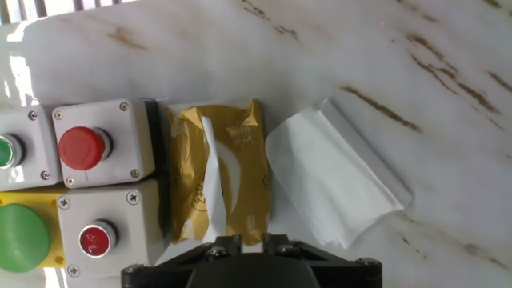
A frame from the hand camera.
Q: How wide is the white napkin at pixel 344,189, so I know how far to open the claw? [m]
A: 0.095 meters.
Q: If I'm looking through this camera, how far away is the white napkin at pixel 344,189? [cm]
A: 36.1 centimeters.
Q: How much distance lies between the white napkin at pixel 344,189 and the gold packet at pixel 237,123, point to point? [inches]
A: 5.0 inches.
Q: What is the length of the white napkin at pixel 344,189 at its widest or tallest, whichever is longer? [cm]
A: 13.5 centimeters.
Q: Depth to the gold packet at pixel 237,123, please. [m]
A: 0.326 meters.
